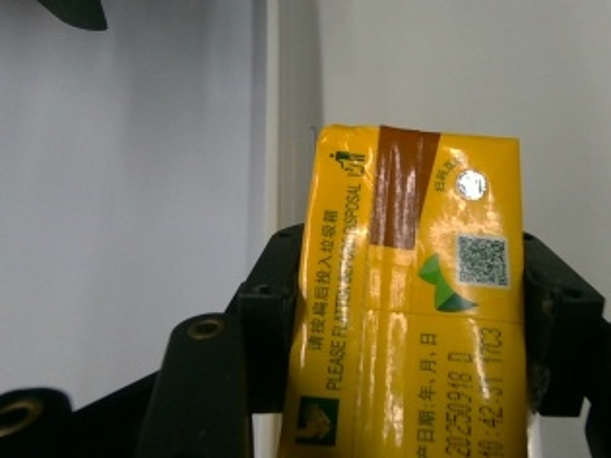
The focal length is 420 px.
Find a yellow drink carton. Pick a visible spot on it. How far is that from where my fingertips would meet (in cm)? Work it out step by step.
Where the fingertips would meet: pixel (391, 249), depth ≈ 11.2 cm
Yellow drink carton: pixel (406, 379), depth ≈ 7.0 cm
Forward = object depth - fingertip depth = 7.0 - 11.2 = -4.2 cm
Right of the fingertips ≈ -0.1 cm
Down from the fingertips ≈ 1.9 cm
Total distance = √(forward² + right² + down²) = √((-4.2)² + (-0.1)² + 1.9²) = 4.6 cm
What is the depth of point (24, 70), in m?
0.216
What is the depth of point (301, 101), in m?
0.198
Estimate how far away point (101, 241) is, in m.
0.188
